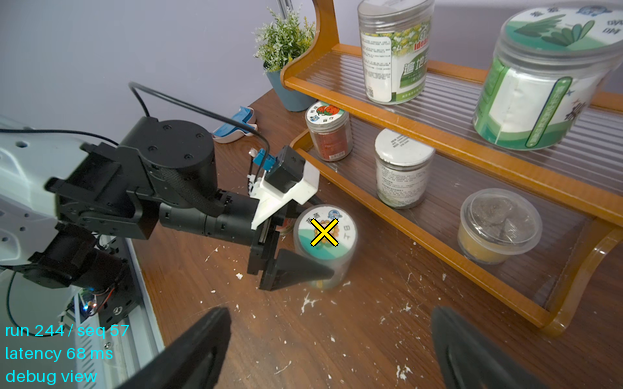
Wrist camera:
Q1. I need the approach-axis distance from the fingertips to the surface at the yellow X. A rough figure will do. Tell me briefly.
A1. 174 millimetres along the approach axis.

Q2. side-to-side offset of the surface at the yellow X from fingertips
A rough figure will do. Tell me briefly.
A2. Should be 3 millimetres right.

